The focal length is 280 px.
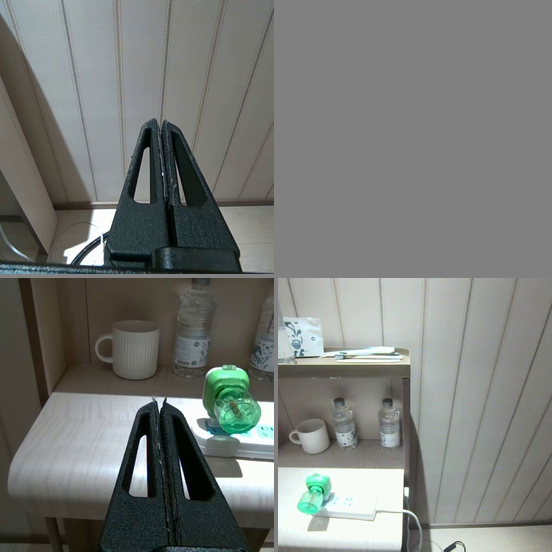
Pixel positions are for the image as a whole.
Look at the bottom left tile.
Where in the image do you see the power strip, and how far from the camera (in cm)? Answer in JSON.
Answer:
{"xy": [267, 444], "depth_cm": 34.5}

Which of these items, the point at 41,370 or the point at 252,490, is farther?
the point at 41,370

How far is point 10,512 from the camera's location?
99.5cm

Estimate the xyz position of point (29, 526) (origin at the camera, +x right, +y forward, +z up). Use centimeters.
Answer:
(-40.4, 103.7, -42.1)

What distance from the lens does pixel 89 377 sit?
55.3 cm

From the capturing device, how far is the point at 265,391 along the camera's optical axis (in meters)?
0.525

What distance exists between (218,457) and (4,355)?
548 millimetres

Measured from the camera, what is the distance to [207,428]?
1.197 ft

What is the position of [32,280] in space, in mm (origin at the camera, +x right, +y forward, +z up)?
(-145, 389, 187)

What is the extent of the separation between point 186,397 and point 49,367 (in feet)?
0.801

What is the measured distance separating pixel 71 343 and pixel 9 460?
46.3 centimetres

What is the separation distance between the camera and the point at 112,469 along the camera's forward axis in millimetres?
342

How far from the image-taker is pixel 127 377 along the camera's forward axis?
544 mm

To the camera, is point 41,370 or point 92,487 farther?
point 41,370

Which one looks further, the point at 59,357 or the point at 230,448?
the point at 59,357

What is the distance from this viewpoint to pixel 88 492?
33.4 cm

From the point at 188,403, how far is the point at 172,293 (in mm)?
222

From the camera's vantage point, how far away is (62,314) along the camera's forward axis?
537 millimetres
